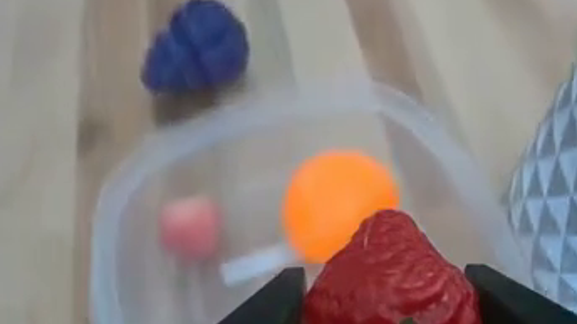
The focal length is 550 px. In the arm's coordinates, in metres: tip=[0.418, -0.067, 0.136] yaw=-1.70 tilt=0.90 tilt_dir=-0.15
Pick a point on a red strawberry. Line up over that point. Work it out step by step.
Red strawberry: at (391, 291)
Going straight down, the gripper lands at: (386, 285)
Gap right in the image ≈ -0.002 m
Gap up in the image ≈ -0.009 m
Image right, in the arm's axes = (cos(yaw), sin(yaw)) = (cos(-1.70), sin(-1.70)) = (-0.129, -0.992)
Image up, in the arm's axes = (-sin(yaw), cos(yaw)) = (0.992, -0.129)
Move = gap right × image right + gap up × image up = -0.002 × (-0.129, -0.992) + (-0.009) × (0.992, -0.129) = (-0.009, 0.003) m
Target = tip + move = (0.418, -0.067) + (-0.009, 0.003) = (0.409, -0.064) m
Distance to move = √((-0.009)² + 0.003²) = 0.009 m
Lined up before the move (within 0.02 m)? 0.009 < 0.02, so yes
